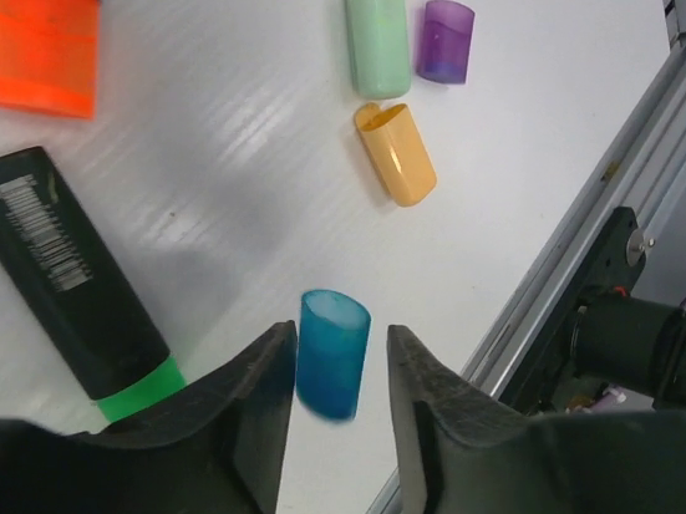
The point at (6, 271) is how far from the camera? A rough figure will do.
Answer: 140 millimeters.
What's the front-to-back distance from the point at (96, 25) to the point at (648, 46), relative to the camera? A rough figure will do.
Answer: 220 millimeters.
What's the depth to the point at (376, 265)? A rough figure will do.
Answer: 226 millimeters.
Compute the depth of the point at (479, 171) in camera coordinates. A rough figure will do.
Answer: 261 millimeters.
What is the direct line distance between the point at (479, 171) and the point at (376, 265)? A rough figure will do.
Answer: 84 millimeters.
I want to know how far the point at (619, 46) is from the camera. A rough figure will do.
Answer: 331 millimeters.
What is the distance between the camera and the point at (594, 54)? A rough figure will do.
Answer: 312 millimeters.
